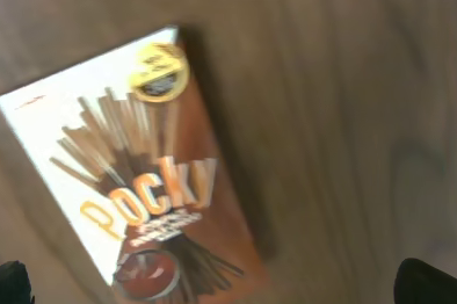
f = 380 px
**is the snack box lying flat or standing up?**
it's lying flat on the wooden surface.

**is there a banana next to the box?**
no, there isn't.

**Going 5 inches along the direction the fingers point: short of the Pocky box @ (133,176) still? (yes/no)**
No.

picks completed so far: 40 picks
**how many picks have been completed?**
40 picks

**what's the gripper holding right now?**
it isn't holding anything, the fingers are apart and empty.

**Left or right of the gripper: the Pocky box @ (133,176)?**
left

